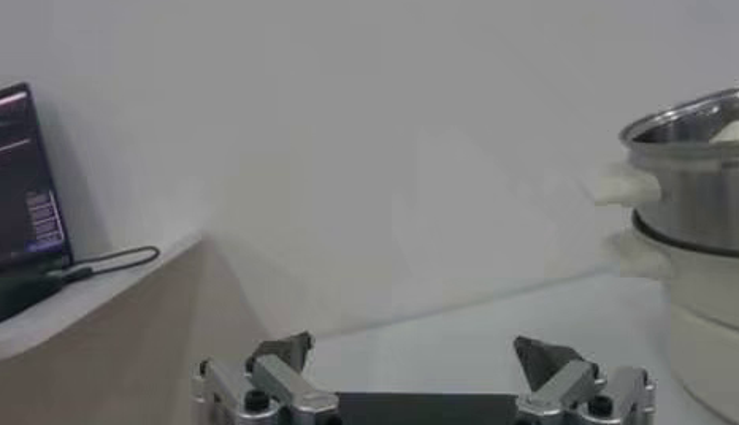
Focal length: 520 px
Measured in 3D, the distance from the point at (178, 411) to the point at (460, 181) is 56.4 centimetres.
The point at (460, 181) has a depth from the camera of 69.3 centimetres.
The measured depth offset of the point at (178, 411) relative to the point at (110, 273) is 22.5 centimetres.
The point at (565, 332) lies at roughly 57.3 centimetres from the camera.
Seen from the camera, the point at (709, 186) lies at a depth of 32.6 centimetres.
